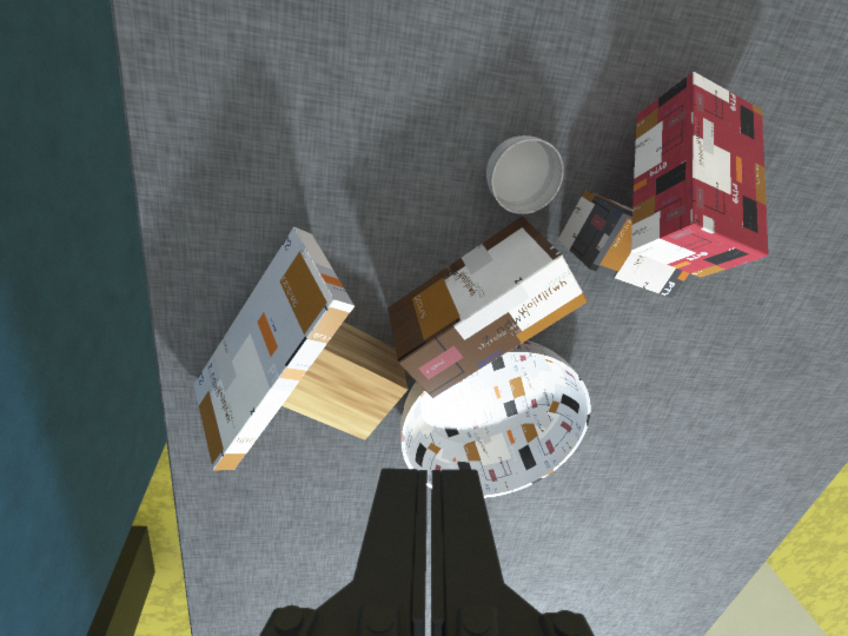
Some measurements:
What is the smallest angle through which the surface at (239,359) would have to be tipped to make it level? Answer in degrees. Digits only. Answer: 66
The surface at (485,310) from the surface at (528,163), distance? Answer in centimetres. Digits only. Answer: 10.1
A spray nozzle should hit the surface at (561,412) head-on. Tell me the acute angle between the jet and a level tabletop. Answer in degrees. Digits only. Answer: 30
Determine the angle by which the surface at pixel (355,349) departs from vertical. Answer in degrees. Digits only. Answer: 0
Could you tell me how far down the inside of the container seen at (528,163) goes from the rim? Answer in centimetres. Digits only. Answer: 1.8
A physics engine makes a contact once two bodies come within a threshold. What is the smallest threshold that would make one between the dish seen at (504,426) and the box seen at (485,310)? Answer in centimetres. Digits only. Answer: 0.6
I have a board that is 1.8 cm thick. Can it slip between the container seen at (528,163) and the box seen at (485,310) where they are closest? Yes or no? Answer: No
